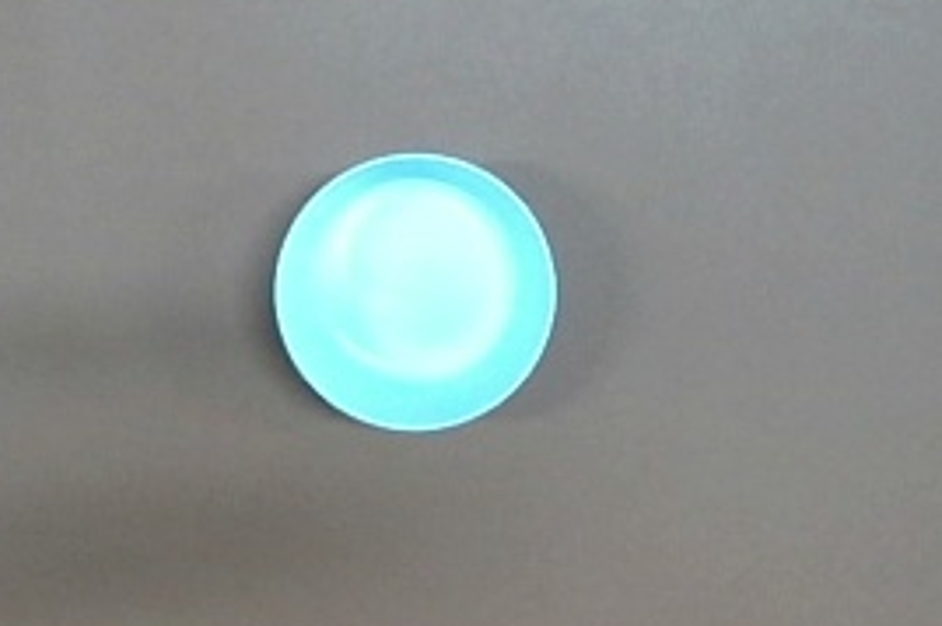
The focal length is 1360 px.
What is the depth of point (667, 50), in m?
0.594
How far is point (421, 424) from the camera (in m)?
0.588
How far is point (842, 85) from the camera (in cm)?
59.6
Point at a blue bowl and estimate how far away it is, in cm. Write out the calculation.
Position in the image: (411, 292)
Edges: (271, 293), (558, 293)
Apparent size = 558 − 271 = 287 px
True size ≈ 12.3 cm
Depth = focal length × true size ÷ apparent size = 1360 × 12.3 ÷ 287 = 58.3 cm
